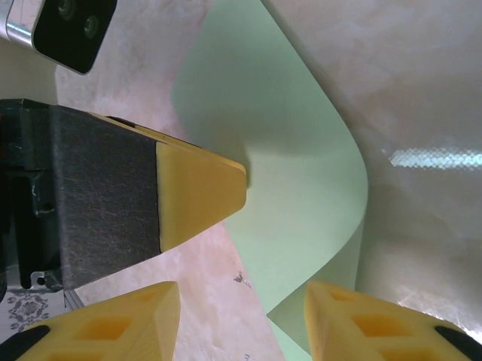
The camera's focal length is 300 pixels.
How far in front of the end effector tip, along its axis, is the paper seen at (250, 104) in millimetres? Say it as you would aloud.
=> Ninety-four millimetres
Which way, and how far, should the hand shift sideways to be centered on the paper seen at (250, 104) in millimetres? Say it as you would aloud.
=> Right: five millimetres
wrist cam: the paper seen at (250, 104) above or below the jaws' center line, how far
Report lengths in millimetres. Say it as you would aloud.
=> Up: forty-one millimetres
